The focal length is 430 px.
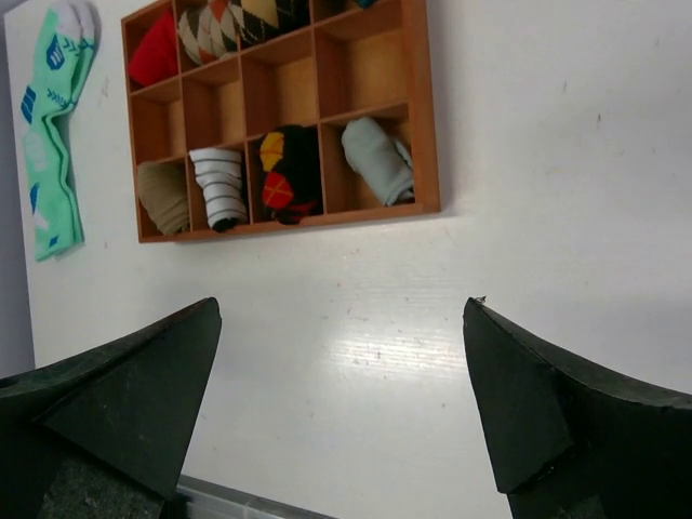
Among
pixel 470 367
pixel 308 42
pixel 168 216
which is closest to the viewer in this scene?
pixel 470 367

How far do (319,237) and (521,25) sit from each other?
0.844ft

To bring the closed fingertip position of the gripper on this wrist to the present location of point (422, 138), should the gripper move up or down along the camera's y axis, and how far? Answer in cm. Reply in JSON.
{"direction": "up", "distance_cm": 11.4}

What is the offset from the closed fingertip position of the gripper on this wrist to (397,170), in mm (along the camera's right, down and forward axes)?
(41, -91, 204)

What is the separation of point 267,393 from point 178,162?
0.28 meters

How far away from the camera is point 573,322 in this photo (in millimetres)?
334

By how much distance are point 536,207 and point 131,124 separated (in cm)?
44.5

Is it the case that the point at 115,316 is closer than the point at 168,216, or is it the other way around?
the point at 168,216

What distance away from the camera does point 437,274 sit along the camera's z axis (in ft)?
1.25

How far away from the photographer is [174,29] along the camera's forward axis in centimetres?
45.0

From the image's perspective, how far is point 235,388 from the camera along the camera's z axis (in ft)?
1.65

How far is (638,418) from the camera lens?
0.185 feet

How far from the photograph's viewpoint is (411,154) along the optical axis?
0.37m

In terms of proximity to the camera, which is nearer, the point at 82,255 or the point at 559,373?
the point at 559,373

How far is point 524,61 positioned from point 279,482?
1.617 ft

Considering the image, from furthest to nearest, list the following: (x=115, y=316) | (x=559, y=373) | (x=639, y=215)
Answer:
(x=115, y=316), (x=639, y=215), (x=559, y=373)

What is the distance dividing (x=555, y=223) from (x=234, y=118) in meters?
0.35

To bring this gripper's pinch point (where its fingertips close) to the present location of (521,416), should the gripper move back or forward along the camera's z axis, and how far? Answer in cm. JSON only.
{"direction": "back", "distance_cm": 5.3}

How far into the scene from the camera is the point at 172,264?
539 millimetres

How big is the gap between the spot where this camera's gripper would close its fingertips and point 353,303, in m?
0.28

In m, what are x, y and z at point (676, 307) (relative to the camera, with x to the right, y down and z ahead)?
(0.232, 0.036, 0.302)

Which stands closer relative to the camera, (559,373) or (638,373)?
(559,373)

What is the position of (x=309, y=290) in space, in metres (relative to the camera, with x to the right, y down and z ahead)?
(-0.047, 0.035, 0.447)

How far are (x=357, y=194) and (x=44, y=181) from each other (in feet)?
1.71

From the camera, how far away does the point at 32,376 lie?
0.264ft

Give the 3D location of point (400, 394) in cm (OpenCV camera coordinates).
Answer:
(4.4, 13.1, 40.6)

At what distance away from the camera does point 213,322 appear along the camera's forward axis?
14.4cm
